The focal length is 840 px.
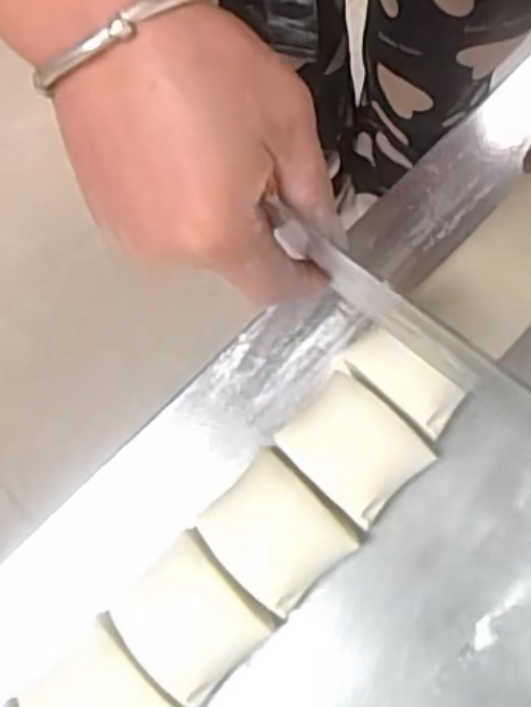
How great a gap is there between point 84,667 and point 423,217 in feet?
0.79

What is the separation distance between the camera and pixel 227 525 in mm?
380

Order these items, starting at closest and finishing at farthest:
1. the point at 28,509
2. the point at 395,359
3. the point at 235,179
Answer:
the point at 235,179, the point at 395,359, the point at 28,509

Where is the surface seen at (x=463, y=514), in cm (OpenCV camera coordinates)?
(8.8, 6.9, 39.0)

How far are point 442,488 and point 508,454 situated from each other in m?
0.03

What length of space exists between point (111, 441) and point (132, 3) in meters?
0.94

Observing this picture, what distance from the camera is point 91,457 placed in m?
1.15

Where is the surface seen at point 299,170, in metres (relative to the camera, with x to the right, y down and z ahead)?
(0.011, -0.060, 0.268)

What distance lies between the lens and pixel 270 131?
0.26 metres

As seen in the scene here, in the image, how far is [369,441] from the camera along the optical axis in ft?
1.22

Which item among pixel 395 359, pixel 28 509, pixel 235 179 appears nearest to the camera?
pixel 235 179

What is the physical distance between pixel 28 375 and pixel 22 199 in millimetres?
249

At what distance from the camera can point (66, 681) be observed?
1.244ft

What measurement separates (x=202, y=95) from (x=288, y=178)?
0.133ft

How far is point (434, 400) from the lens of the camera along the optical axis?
37.1 cm

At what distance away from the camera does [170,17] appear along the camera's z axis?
0.24 metres

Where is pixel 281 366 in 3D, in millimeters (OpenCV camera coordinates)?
(8, 4, 408)

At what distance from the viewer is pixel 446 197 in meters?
0.41

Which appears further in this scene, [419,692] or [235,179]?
[419,692]

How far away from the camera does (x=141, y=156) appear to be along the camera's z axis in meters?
0.25

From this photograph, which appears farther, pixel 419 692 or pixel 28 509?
pixel 28 509

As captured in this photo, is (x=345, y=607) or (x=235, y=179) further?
(x=345, y=607)

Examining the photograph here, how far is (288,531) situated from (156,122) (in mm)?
190
